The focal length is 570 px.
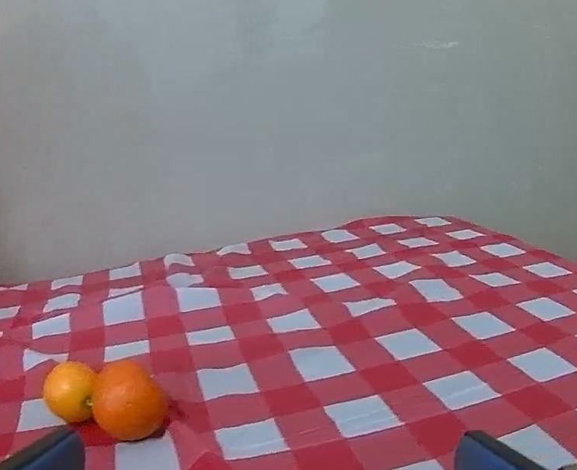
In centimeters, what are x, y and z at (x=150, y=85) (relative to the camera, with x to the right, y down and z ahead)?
(-13.3, -14.7, 53.6)

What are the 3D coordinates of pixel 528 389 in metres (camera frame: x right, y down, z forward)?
(0.124, 0.076, 0.268)

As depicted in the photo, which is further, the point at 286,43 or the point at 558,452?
the point at 286,43

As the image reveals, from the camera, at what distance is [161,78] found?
0.538 metres

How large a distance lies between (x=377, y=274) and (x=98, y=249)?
0.277 meters

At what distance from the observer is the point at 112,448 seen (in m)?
0.248

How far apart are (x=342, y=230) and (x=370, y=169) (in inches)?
3.04

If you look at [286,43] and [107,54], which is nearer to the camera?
[107,54]

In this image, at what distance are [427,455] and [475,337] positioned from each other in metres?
0.122

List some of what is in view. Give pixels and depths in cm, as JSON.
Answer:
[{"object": "red-and-white checked cloth", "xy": [441, 355], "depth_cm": 31.5}]

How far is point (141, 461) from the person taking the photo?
0.783 feet

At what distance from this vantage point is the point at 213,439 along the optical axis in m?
0.250

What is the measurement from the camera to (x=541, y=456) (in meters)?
0.214

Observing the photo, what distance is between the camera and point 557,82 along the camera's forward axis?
66.5 cm

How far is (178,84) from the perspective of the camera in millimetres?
543

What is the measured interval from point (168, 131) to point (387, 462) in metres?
0.412

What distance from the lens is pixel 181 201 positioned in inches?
22.30
